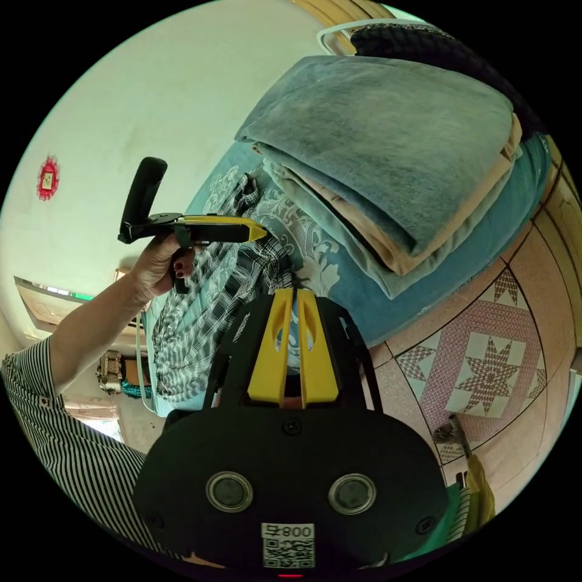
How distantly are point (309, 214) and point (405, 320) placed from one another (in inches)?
7.66

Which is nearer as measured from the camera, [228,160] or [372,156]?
[372,156]

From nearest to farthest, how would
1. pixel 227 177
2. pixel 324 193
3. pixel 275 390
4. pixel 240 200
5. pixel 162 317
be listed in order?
pixel 275 390 → pixel 324 193 → pixel 240 200 → pixel 227 177 → pixel 162 317

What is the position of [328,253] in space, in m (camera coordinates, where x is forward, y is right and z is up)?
(0.208, 0.045, 0.057)

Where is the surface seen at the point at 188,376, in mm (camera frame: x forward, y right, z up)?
(433, -319, -235)

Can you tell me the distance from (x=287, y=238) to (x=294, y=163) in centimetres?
13.7

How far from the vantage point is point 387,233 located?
0.088m

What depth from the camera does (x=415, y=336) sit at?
53.9cm

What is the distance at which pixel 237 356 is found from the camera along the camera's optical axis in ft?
0.236

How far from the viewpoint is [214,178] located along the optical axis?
1.876ft

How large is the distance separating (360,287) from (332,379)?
13.8 centimetres

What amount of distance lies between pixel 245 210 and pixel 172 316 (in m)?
0.523

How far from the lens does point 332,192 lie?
130 mm

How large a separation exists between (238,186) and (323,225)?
318 millimetres

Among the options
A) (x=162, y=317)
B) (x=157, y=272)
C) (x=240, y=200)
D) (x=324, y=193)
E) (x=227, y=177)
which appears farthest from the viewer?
(x=162, y=317)

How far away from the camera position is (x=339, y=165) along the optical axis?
8.6cm

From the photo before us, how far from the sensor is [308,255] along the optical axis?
0.228m

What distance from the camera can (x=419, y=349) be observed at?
1.716ft

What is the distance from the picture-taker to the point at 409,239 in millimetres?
77

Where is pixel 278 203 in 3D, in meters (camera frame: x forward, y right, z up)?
(0.286, -0.027, 0.175)

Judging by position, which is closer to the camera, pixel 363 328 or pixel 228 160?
pixel 363 328

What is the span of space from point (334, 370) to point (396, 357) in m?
0.663

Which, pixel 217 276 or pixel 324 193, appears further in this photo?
pixel 217 276
